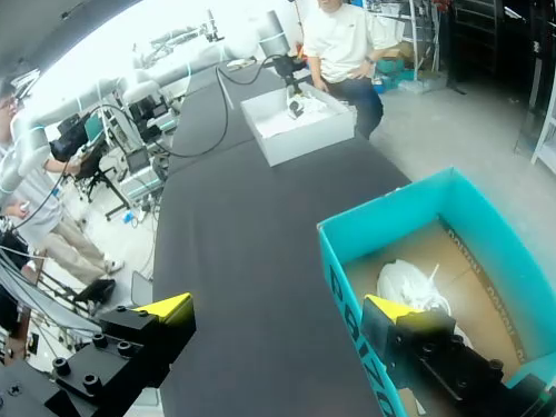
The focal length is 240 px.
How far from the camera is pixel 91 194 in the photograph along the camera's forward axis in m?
2.83

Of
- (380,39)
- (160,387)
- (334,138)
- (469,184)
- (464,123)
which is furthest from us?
(464,123)

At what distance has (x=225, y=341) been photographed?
1.266ft

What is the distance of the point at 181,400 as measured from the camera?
1.015ft

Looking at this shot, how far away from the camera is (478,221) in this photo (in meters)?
0.30

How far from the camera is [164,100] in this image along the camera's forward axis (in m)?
3.27

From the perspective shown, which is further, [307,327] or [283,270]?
[283,270]

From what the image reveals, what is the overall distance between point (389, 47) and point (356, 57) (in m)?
0.24

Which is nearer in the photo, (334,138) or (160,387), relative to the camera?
(160,387)

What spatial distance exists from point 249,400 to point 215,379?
0.08m

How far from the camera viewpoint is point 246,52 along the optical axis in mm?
677

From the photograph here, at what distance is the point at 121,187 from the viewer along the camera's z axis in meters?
1.93

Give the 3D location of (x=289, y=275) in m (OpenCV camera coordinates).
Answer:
(0.023, 0.132, 0.453)

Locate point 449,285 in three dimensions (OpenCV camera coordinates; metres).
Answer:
(0.322, 0.142, 0.336)

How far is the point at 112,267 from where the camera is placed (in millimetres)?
1579

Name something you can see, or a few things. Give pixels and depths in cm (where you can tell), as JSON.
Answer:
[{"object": "teal shoebox", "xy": [361, 357]}, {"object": "white shoe", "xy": [408, 284], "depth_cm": 29.7}]

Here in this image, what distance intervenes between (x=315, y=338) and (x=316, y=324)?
0.03 metres

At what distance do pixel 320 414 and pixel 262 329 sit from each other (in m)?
0.19
